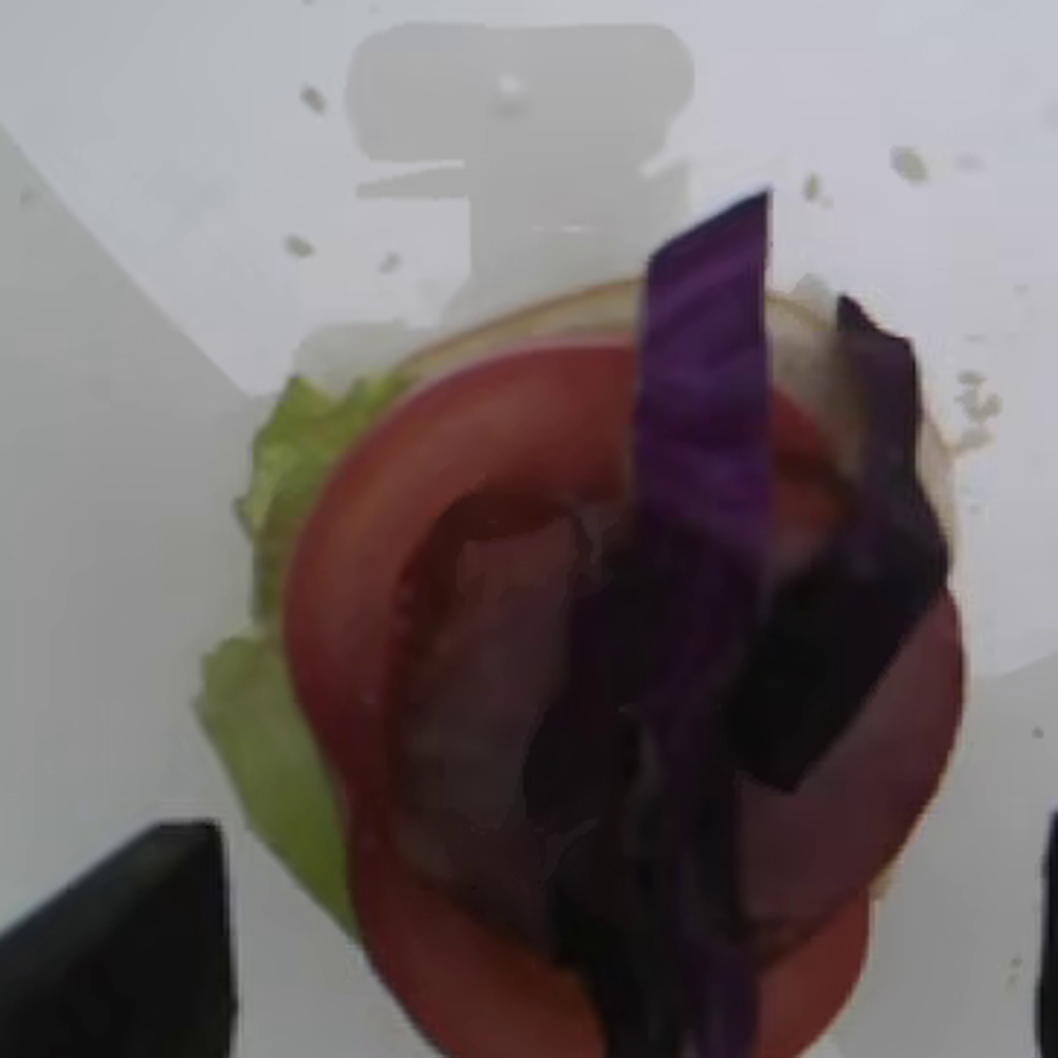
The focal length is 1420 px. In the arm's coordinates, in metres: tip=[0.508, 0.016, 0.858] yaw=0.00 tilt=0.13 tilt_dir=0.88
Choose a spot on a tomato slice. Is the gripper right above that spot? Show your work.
Tomato slice: at (463, 542)
Going straight down, the gripper lands at: (627, 854)
Offset right in the image ≈ -0.015 m
Offset up in the image ≈ 0.025 m
Image right, in the arm's axes = (cos(yaw), sin(yaw)) = (cos(0.00), sin(0.00)) = (1.000, 0.000)
Image up, in the arm's axes = (-sin(yaw), cos(yaw)) = (0.000, 1.000)
Move = offset right × image right + offset up × image up = -0.015 × (1.000, 0.000) + 0.025 × (0.000, 1.000) = (-0.015, 0.025) m
Target = tip + move = (0.508, 0.016) + (-0.015, 0.025) = (0.493, 0.041) m
Distance to move = √((-0.015)² + 0.025²) = 0.029 m
Lined up (within 0.02 m)? 0.029 ≥ 0.02, so no
